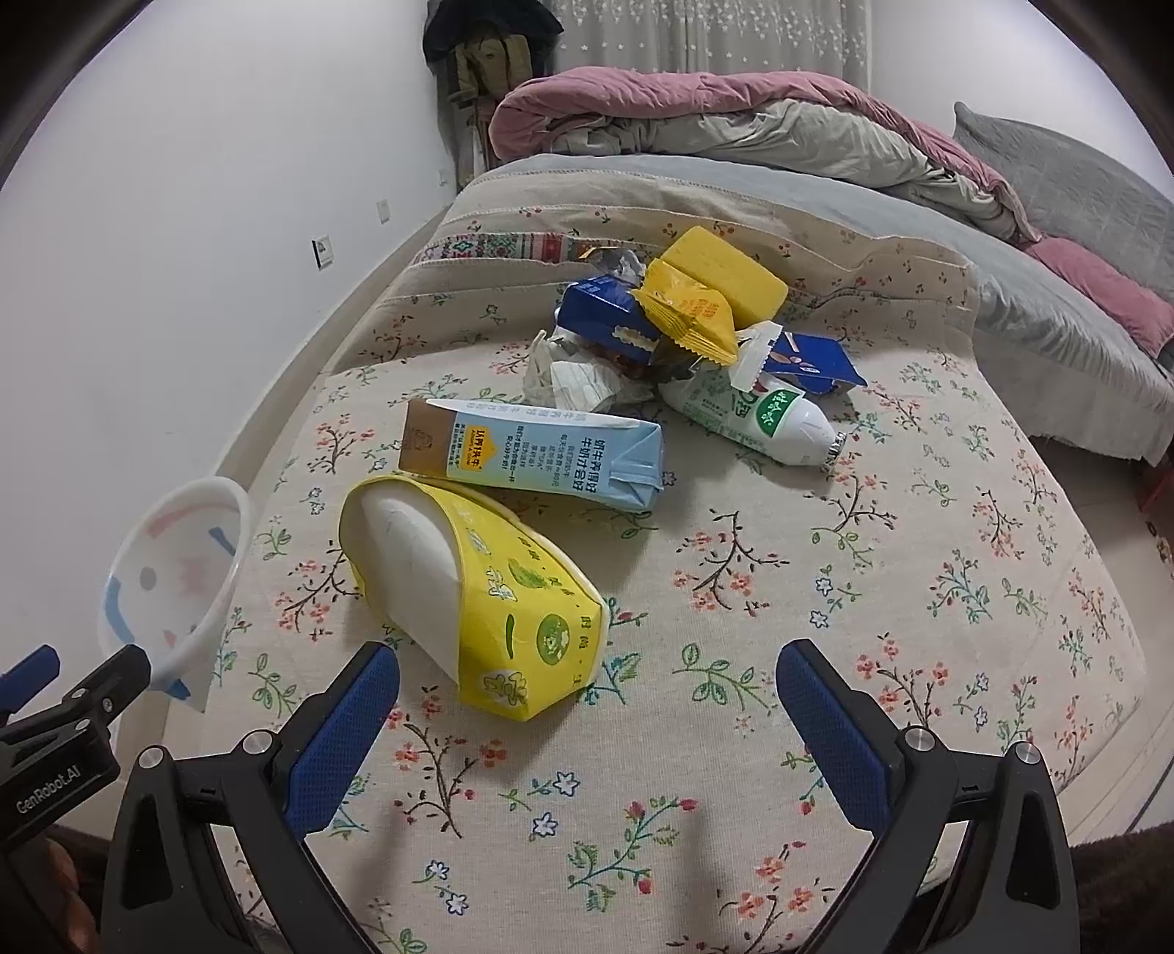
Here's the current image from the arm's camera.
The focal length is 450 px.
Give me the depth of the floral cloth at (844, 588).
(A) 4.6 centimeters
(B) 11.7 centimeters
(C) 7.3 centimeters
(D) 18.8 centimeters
D

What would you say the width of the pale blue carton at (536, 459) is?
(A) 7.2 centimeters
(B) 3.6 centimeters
B

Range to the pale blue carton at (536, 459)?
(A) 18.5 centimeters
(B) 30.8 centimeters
A

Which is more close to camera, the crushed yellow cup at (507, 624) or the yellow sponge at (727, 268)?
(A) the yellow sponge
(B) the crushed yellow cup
B

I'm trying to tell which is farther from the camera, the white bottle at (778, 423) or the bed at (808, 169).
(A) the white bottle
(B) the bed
B

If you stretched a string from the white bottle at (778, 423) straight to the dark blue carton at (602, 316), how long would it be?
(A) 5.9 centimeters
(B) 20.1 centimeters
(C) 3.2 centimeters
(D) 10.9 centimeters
D

